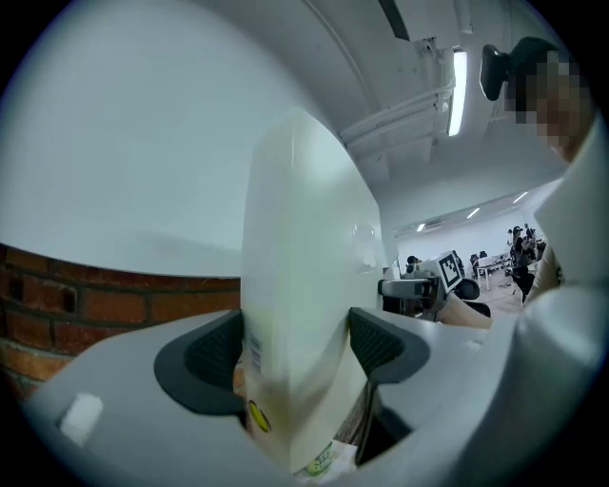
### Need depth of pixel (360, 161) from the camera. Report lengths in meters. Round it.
Roughly 2.18m.

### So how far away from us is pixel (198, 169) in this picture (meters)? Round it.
Roughly 0.18m.

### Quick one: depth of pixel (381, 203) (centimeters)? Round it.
Roughly 280cm.

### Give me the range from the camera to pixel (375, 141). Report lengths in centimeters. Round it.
Roughly 178cm.

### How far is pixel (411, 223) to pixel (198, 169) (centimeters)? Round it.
Roughly 323cm.

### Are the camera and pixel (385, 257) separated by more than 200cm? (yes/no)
Yes.

